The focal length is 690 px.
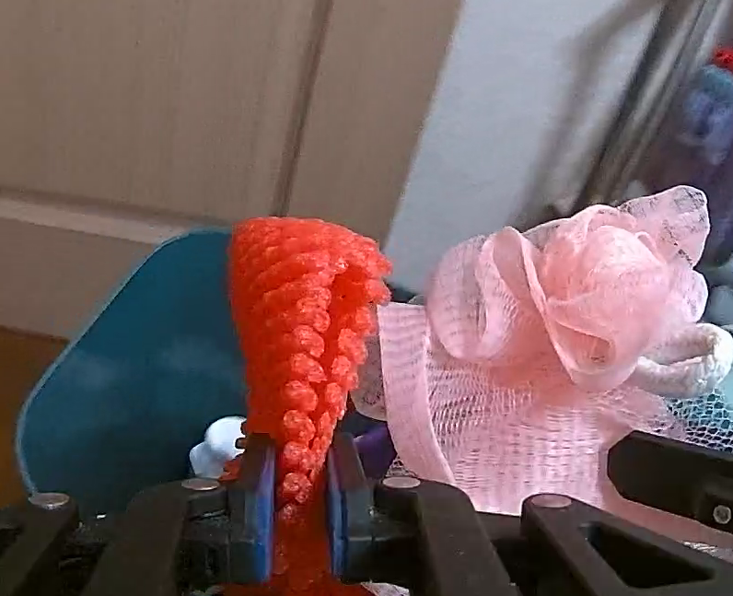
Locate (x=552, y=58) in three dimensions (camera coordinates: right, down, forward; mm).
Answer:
(214, -266, 724)

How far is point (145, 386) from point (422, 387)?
1.047 feet

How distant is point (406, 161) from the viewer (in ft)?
2.39

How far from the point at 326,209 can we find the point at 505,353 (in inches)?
24.07

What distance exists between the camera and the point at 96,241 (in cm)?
77.7

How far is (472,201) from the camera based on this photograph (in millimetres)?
864

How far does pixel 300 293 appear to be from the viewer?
0.14 metres

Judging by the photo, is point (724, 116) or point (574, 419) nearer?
point (574, 419)

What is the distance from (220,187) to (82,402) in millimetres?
430

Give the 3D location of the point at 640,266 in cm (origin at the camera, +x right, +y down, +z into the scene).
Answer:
(7.0, -0.8, 16.6)

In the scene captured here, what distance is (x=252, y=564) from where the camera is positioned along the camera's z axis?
95mm

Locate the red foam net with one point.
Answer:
(306,336)

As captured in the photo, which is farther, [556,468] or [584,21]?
[584,21]

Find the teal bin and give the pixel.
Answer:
[141, 354]

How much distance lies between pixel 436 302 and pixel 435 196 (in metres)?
0.71

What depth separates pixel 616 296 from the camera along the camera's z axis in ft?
0.54

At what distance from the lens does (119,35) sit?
24.38 inches

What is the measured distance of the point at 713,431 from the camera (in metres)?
0.16
